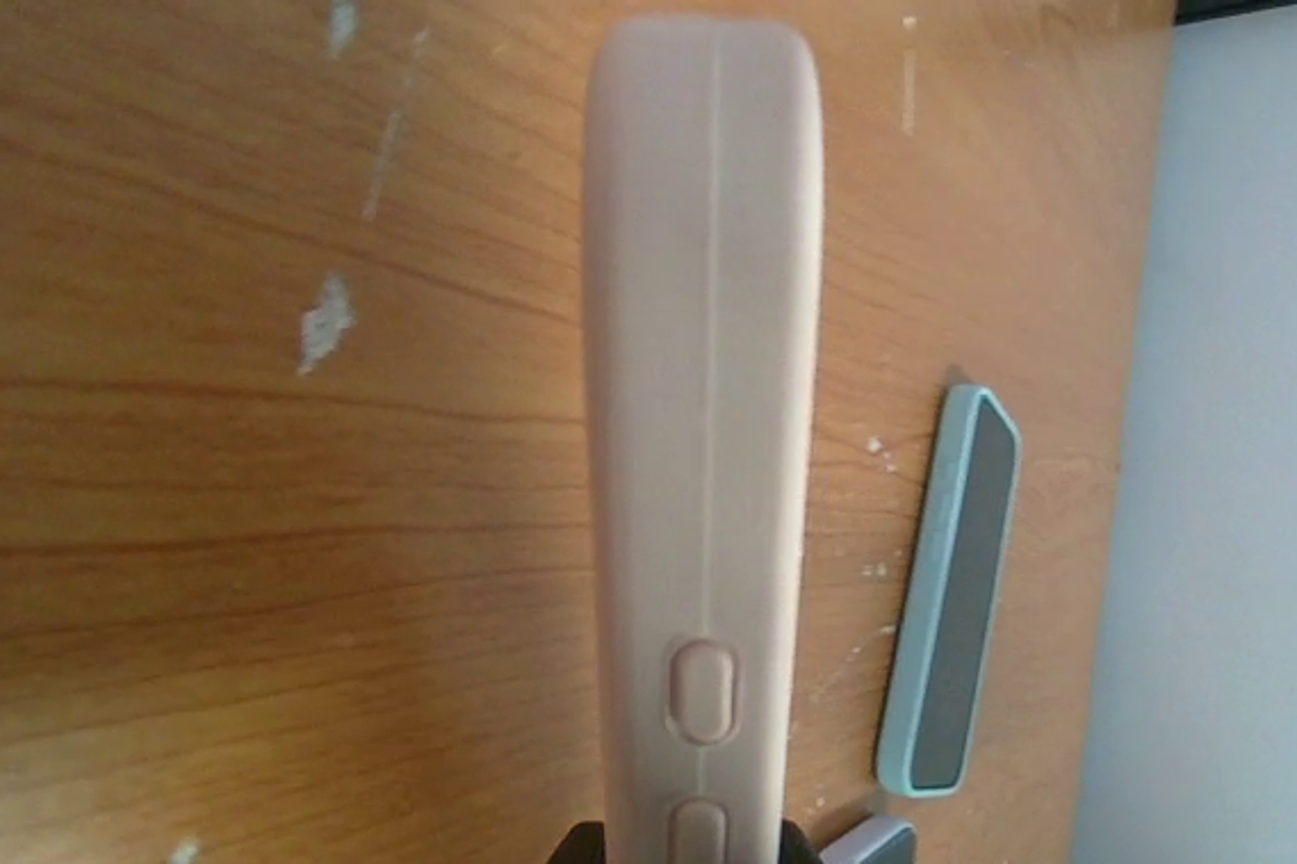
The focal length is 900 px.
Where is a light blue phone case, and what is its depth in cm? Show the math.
Position in the image: (937, 673)
Endpoints: (915, 796), (990, 392)
Size in pixels = √((990 - 915)² + (796 - 392)²) = 411 px
Physical size ≈ 14.9 cm
Depth = focal length × physical size / size in pixels = 900 × 14.9 / 411 = 32.6 cm
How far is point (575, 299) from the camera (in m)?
0.157
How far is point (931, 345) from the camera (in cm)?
30.8
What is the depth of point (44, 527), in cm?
9.4
